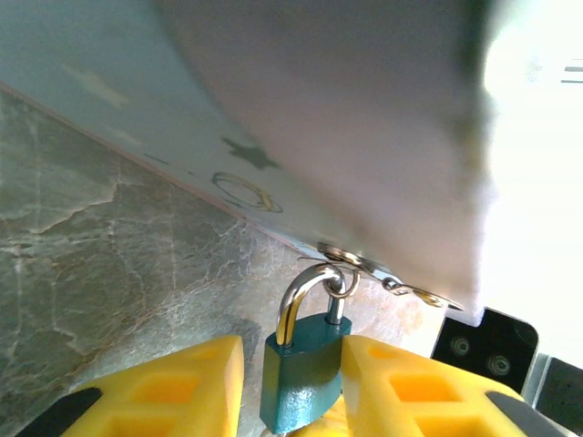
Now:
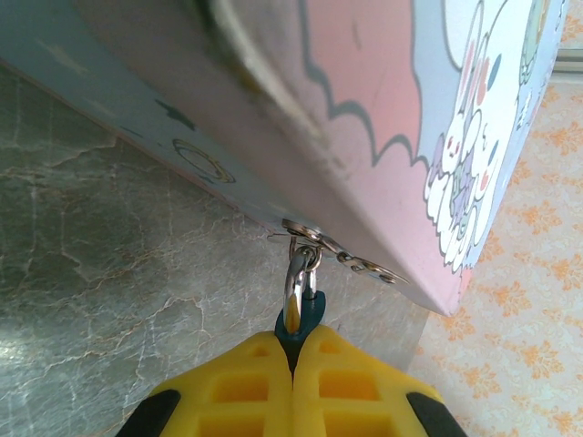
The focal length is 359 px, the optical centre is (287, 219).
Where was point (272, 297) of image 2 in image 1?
hidden
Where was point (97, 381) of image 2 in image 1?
out of view
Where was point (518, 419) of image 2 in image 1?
hidden
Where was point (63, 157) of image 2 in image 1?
[53, 221]
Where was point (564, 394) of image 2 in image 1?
hidden
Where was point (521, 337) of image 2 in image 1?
hidden
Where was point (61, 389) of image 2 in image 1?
out of view
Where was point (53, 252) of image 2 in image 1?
[43, 329]
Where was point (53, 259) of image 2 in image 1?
[43, 337]
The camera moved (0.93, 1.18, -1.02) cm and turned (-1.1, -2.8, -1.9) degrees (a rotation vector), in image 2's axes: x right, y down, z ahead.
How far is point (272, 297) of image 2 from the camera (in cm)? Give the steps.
In image 1: hidden, so can't triangulate
Depth by eye ≈ 17.5 cm
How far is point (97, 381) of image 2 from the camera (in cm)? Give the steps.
In image 1: out of view, so can't triangulate
Depth by eye ≈ 10.8 cm
